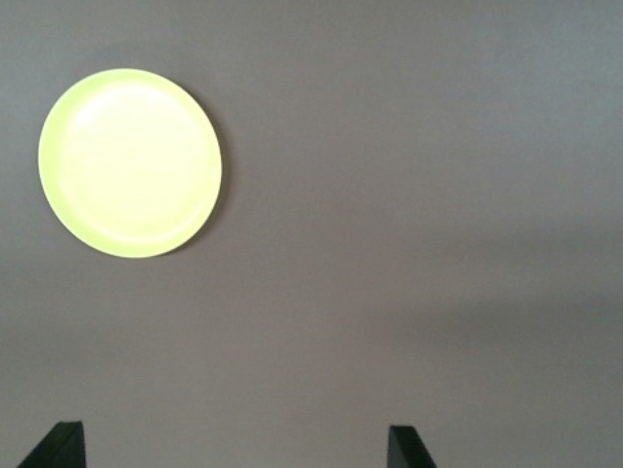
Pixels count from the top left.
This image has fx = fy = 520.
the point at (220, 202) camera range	53 centimetres
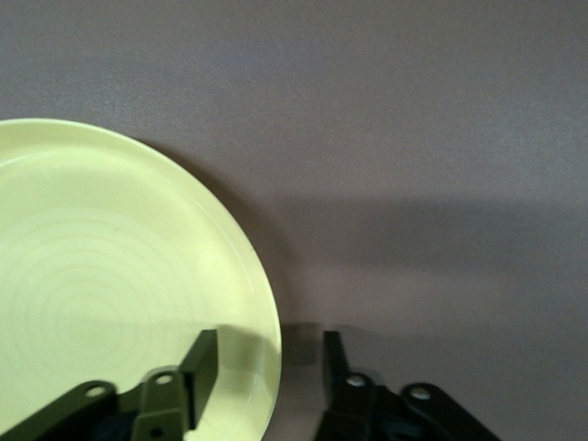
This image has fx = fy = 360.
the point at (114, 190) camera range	15 centimetres
